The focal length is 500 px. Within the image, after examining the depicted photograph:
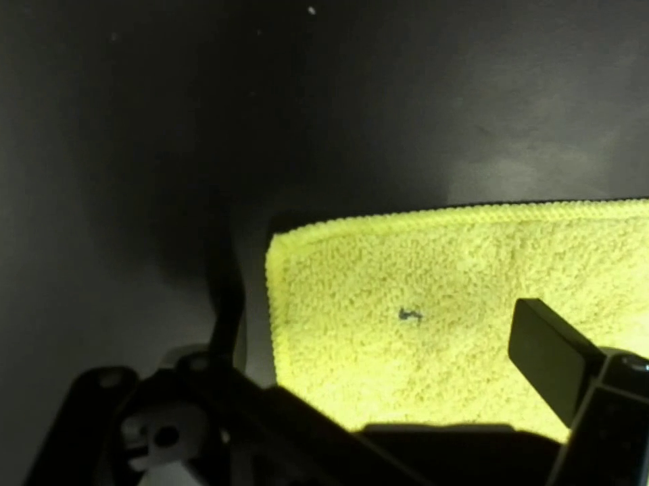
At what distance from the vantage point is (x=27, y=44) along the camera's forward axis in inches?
4.69

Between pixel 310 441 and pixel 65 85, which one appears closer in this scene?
pixel 310 441

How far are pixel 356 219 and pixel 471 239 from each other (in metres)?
0.038

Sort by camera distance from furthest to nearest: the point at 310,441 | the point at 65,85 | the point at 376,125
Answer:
the point at 376,125 > the point at 65,85 > the point at 310,441

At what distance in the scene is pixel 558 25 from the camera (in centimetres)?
14.6

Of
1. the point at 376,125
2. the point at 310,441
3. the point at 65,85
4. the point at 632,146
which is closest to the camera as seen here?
the point at 310,441

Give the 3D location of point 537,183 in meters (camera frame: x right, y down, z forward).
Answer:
(0.067, -0.019, 0.163)

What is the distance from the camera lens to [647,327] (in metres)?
0.189

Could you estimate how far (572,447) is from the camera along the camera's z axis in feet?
0.268

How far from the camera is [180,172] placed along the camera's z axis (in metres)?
0.139

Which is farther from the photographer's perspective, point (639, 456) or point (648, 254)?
point (648, 254)

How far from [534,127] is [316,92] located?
6.8cm

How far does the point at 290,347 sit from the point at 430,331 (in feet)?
0.159

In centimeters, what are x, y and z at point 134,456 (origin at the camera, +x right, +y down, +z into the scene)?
(-4.2, 4.8, 10.7)

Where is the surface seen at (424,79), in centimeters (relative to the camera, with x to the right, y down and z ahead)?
(2.8, -4.6, 14.3)

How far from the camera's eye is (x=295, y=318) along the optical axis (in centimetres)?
16.0

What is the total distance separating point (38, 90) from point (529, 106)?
0.138 m

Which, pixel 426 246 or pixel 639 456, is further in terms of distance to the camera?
pixel 426 246

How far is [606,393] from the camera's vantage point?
0.101 meters

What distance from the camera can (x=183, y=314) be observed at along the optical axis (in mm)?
155

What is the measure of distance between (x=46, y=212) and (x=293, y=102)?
0.076 meters

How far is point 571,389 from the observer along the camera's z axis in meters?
0.133
